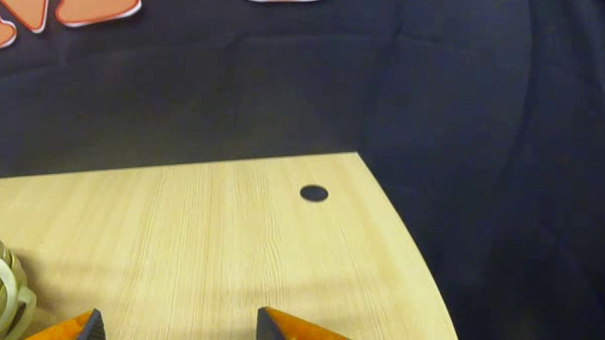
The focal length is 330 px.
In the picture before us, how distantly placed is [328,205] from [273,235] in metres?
0.131

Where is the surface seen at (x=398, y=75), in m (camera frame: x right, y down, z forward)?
(0.211, -0.208, 0.626)

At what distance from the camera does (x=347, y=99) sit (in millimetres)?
645

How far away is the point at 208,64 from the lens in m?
0.537

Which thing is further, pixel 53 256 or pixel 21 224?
pixel 21 224

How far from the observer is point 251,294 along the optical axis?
0.422 m

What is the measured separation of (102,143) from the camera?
0.597 m

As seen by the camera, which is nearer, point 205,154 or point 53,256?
point 53,256

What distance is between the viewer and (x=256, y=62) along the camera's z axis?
555 mm

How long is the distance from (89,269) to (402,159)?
71.4cm

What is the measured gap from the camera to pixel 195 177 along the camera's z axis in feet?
2.147

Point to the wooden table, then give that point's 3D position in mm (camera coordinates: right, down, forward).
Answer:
[209, 292], at (-118, 195, 415)

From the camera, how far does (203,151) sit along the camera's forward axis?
671 mm

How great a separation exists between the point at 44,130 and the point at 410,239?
2.536 feet

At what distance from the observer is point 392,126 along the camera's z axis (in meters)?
0.710

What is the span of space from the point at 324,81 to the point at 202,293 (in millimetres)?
467

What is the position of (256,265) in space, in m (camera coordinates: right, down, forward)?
(-0.063, 0.161, 0.469)

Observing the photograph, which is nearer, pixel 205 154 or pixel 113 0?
pixel 113 0
